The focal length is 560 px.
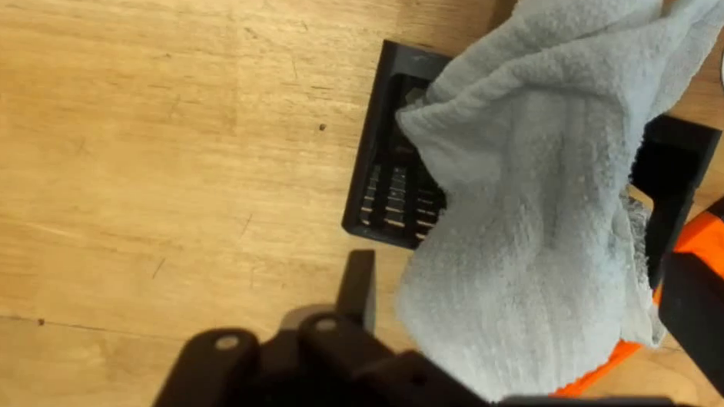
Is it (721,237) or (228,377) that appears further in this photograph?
(721,237)

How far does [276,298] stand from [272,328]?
2.3cm

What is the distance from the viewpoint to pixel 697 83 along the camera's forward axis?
1.057 ft

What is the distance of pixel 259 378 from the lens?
111mm

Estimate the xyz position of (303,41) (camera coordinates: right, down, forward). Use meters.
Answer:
(-0.034, -0.096, 0.339)

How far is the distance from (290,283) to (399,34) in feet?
0.585

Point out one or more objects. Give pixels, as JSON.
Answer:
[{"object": "cloth", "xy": [536, 223]}]

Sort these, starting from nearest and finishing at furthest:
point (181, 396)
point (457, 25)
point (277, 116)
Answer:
point (181, 396), point (457, 25), point (277, 116)

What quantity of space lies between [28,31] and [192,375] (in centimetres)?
33.0

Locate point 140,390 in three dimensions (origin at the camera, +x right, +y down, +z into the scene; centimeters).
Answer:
(-15.8, 13.4, 42.4)

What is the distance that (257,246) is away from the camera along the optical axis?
382 millimetres

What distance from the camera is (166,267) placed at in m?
0.392

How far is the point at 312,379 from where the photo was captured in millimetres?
114

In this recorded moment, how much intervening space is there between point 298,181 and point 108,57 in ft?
0.440

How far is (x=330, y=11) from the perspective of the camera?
1.090 feet

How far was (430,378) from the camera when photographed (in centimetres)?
9.2

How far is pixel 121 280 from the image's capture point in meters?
0.399

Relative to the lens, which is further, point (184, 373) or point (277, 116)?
point (277, 116)
